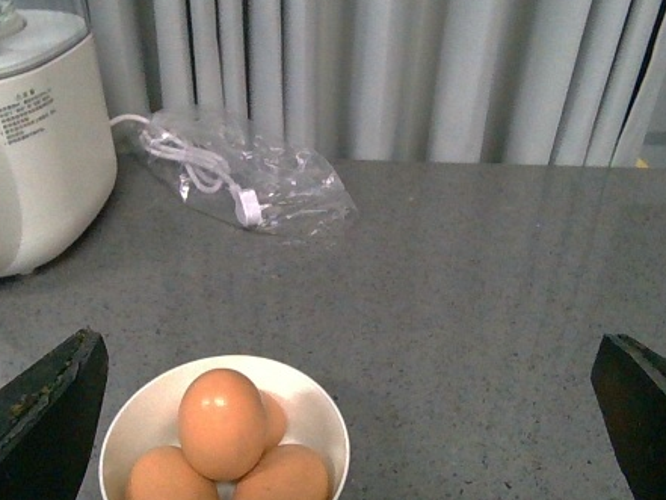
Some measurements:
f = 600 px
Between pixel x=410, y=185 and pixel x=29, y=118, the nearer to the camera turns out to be pixel x=29, y=118.
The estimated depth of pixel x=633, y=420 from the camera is 0.09 metres.
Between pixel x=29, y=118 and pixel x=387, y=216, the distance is 0.32 metres.
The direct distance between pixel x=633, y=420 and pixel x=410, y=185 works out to 0.54 metres.
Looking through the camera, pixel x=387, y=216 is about 0.57 metres away.
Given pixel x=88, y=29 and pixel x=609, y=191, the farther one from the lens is pixel x=609, y=191.
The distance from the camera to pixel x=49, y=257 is 0.45 metres.
